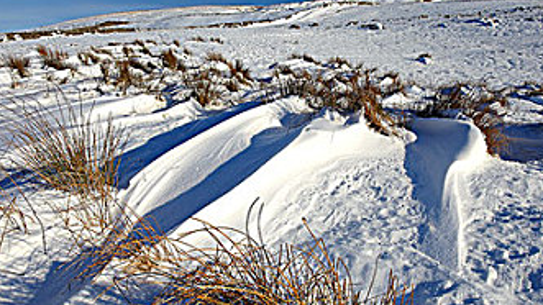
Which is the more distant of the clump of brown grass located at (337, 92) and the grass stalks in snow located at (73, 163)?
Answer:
the clump of brown grass
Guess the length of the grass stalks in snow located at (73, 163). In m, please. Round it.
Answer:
around 0.6 m
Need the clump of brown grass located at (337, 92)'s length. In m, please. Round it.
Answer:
around 1.0 m
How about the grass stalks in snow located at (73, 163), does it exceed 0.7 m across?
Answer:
no
